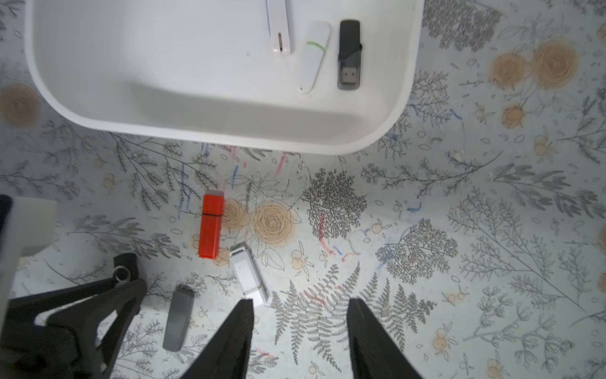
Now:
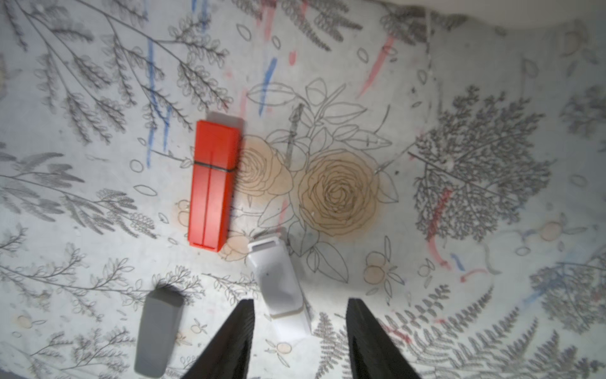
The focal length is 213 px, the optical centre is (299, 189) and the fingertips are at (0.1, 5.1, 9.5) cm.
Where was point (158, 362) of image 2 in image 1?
[177, 340]
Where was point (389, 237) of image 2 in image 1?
[301, 241]
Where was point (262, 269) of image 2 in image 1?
[237, 266]
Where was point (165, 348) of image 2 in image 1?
[182, 330]
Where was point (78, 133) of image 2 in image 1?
[145, 206]
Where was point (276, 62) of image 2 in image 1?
[238, 167]
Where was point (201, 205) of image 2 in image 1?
[205, 234]
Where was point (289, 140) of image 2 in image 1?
[246, 199]
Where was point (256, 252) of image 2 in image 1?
[233, 256]
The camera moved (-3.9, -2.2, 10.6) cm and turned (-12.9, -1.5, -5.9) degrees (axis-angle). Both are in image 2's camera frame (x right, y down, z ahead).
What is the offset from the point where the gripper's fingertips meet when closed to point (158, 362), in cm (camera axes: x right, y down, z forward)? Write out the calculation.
In image 1: (177, 340)
Lens distortion: small
Without the rotation = (177, 340) rotated by (12.9, 1.5, 5.9) degrees = (187, 265)
Disparity in y = 265 - 362 = -97 px
Pixels from centre = 265 - 189 = 76 px
Depth = (focal length * move down - pixels from centre * move ahead) / disparity = (213 * (-2.2) - 76 * 10.6) / (-97) = (-468.6 - 805.6) / (-97) = -1274.2 / (-97) = 13.1 cm
Right of the camera: about -8.7 cm
Down from the camera: about 10.0 cm
Offset = (right, down, depth) - fingertips = (-8.7, 10.0, 13.1) - (0.1, 5.1, 9.5) = (-8.8, 4.9, 3.6) cm
Between the fingers? no
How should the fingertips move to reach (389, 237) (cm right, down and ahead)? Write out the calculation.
In image 1: (301, 241)
Lens distortion: small
Without the rotation = (301, 241) rotated by (12.9, 1.5, 5.9) degrees = (304, 192)
Disparity in x = 304 - 389 = -85 px
Pixels from centre = 304 - 299 = 5 px
Depth = (focal length * move right - pixels from centre * move ahead) / disparity = (213 * (-3.9) - 5 * 10.6) / (-85) = (-830.7 - 53) / (-85) = -883.7 / (-85) = 10.4 cm
Right of the camera = (x - centre x) * depth / focal length = (389 - 299) * 10.4 / 213 = 4.4 cm
Down from the camera = (y - centre y) * depth / focal length = (237 - 189) * 10.4 / 213 = 2.3 cm
Offset = (right, down, depth) - fingertips = (4.4, 2.3, 10.4) - (0.1, 5.1, 9.5) = (4.3, -2.8, 0.9) cm
Between the fingers? no
